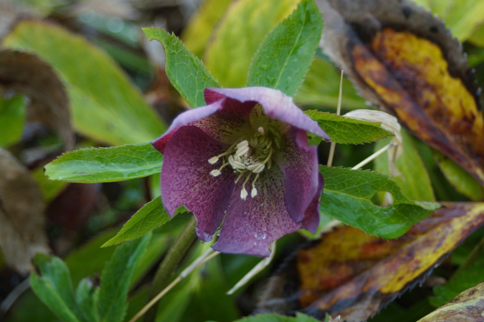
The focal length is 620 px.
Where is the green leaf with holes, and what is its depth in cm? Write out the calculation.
Position in the image: (361, 206)
Endpoints: (324, 186), (421, 219)
Span in the image = √((421 − 324)² + (219 − 186)²) = 102 px
Actual span ≈ 3.5 cm
Distance = focal length × actual span / span in the image = 620 × 3.5 / 102 = 21.3 cm
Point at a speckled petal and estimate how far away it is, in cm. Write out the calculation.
Position in the image: (272, 106)
Endpoints: (205, 88), (328, 136)
Span in the image = √((328 − 205)² + (136 − 88)²) = 132 px
Actual span ≈ 4.0 cm
Distance = focal length × actual span / span in the image = 620 × 4.0 / 132 = 18.8 cm
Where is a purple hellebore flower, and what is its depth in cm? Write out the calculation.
Position in the image: (243, 168)
Endpoints: (194, 109), (293, 231)
Span in the image = √((293 − 194)² + (231 − 109)²) = 157 px
Actual span ≈ 5.4 cm
Distance = focal length × actual span / span in the image = 620 × 5.4 / 157 = 21.3 cm
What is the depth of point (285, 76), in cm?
23.3
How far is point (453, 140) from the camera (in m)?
0.253
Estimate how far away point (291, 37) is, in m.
0.233
